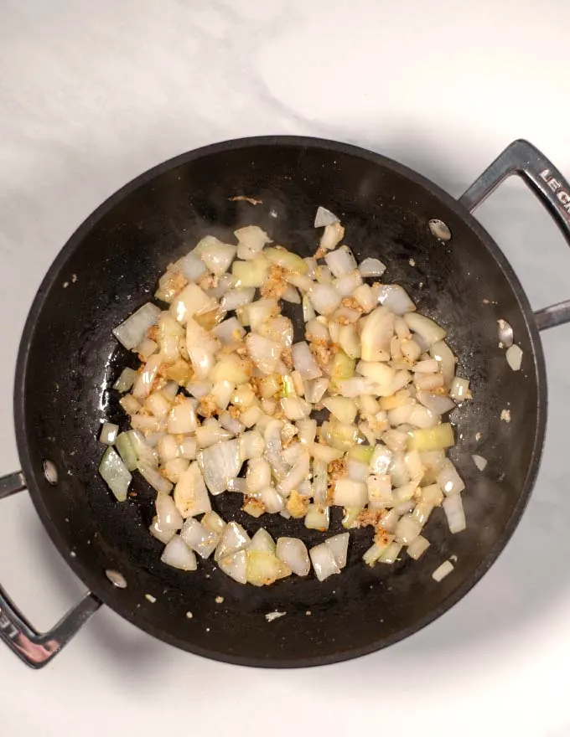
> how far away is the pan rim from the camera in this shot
56 cm
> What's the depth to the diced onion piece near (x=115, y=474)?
61 cm
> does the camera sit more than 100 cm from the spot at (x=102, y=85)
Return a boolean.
false
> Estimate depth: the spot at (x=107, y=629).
61 cm
